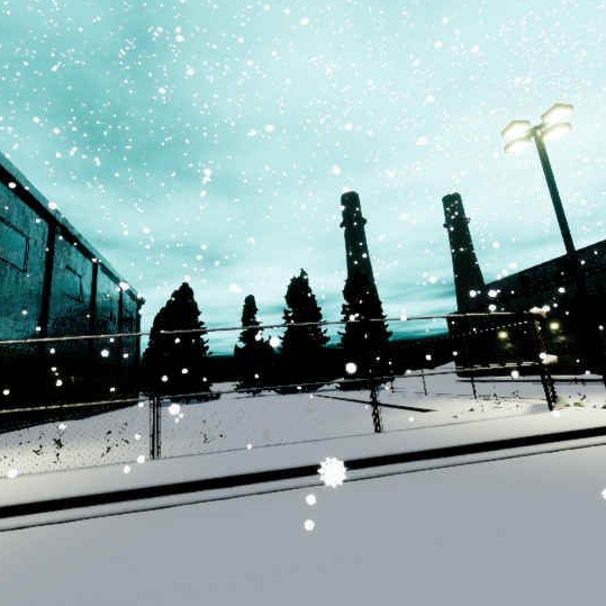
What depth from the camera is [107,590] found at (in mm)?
3559

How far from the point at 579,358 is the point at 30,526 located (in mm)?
36037

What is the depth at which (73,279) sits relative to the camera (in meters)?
32.6

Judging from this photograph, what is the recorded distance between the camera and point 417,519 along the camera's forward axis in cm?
470

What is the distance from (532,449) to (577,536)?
398cm

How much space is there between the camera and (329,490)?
6.13 m

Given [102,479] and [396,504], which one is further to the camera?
[102,479]

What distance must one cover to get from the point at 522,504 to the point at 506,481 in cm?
102

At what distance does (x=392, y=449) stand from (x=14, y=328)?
1016 inches

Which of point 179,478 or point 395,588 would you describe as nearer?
point 395,588

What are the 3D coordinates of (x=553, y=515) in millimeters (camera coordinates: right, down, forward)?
(2994, 2538, 4565)

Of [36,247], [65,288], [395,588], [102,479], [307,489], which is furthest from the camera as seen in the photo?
[65,288]

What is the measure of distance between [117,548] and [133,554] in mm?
371

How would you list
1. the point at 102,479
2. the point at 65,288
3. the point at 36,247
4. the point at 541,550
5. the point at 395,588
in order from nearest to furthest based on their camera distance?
1. the point at 395,588
2. the point at 541,550
3. the point at 102,479
4. the point at 36,247
5. the point at 65,288

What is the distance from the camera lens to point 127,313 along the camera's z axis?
5130 centimetres

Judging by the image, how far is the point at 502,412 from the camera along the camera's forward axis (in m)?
11.7

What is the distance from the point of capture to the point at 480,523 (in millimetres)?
4479

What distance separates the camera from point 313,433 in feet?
34.4

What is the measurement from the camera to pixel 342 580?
348 centimetres

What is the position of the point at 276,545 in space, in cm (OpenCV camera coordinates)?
(-32, 278, 427)

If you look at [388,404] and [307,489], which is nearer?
[307,489]

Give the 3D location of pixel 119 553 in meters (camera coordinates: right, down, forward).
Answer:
(-2.20, 2.99, 4.37)

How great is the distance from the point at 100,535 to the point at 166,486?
1415 millimetres
